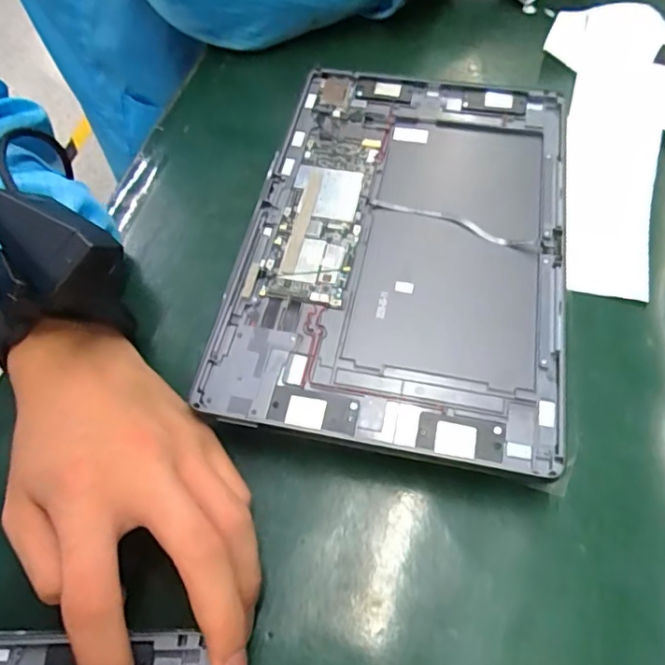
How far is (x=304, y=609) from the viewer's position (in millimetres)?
241

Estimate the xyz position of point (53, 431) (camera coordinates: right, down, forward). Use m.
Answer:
(-0.109, 0.039, 0.221)

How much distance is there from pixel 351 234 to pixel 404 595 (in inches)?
7.14

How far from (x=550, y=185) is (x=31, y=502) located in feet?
0.991

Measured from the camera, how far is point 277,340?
0.277 metres

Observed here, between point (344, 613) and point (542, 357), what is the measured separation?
0.146 metres

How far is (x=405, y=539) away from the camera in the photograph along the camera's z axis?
254 millimetres

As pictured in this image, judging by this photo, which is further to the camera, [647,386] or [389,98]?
[389,98]

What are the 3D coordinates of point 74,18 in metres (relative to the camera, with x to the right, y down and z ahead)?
(-0.254, -0.309, 0.557)

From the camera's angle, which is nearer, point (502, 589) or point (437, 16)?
point (502, 589)

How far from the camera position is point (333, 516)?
26.1 centimetres

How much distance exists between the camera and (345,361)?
0.893ft

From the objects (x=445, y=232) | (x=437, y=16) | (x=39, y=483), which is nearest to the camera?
(x=39, y=483)

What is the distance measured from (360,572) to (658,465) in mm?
147

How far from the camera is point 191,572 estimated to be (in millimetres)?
197

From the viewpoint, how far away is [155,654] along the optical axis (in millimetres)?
209

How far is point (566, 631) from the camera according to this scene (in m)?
0.232

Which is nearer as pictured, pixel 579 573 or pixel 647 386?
pixel 579 573

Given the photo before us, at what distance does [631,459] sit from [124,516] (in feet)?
0.740

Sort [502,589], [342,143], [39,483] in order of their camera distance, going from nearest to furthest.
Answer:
[39,483] < [502,589] < [342,143]

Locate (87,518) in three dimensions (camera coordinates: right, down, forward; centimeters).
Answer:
(-8.7, 6.6, 19.9)

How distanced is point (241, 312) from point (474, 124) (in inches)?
7.70

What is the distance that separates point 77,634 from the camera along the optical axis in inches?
7.27
